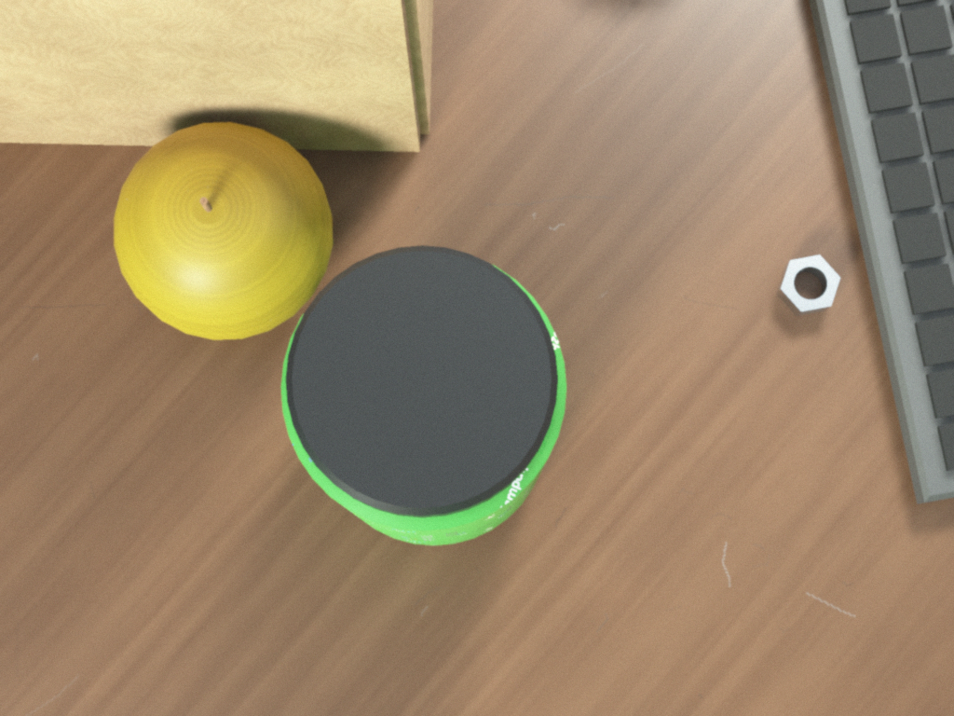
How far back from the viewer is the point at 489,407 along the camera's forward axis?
46.2 centimetres

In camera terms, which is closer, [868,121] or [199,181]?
[199,181]

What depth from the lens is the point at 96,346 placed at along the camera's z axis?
0.616 m

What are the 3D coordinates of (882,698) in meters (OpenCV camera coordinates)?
(0.145, 0.121, 0.598)

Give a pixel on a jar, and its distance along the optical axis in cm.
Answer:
(425,392), 46.3 cm

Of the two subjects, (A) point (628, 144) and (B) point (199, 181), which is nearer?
(B) point (199, 181)

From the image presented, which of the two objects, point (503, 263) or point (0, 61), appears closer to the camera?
point (0, 61)

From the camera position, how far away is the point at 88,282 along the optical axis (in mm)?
620

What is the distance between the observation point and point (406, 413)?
0.462 metres

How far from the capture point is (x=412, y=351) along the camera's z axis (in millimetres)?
464

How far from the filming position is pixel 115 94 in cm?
56.4

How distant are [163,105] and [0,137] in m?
0.082

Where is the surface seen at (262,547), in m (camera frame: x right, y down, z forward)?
(-0.078, 0.068, 0.606)

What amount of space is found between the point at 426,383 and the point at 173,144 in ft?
0.517

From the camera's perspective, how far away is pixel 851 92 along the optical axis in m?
0.616

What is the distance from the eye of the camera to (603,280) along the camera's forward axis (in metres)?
0.620

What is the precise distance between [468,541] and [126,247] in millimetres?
160

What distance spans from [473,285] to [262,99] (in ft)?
0.455
